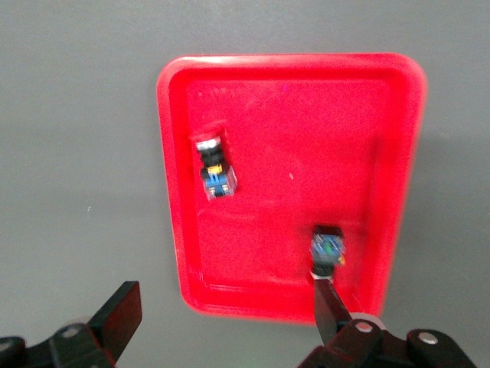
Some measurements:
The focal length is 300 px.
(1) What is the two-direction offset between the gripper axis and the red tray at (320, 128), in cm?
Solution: Right: 9.0 centimeters / up: 11.2 centimeters
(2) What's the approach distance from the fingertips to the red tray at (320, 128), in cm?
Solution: About 17.2 centimeters
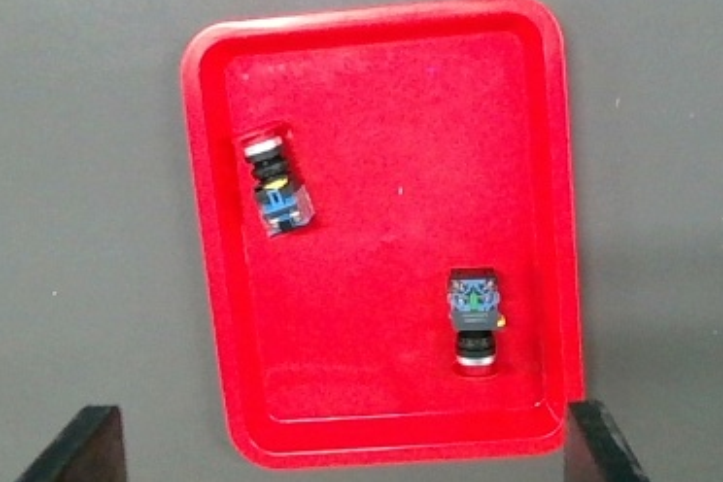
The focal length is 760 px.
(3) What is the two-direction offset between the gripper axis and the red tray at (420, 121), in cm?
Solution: Right: 2.8 centimeters / up: 6.2 centimeters
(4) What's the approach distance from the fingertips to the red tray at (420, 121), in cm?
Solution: About 39.2 centimeters
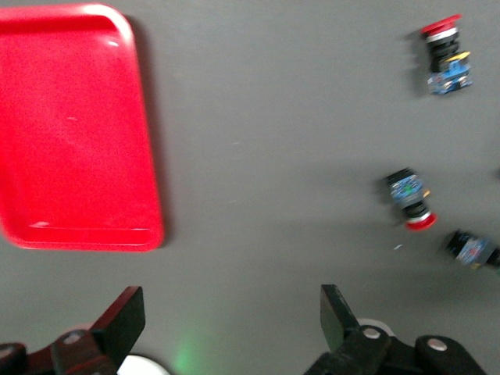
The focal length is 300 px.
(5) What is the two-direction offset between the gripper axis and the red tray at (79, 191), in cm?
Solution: Left: 25.9 centimeters / up: 3.5 centimeters
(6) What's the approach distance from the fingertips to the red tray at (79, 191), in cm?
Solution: About 30.6 centimeters
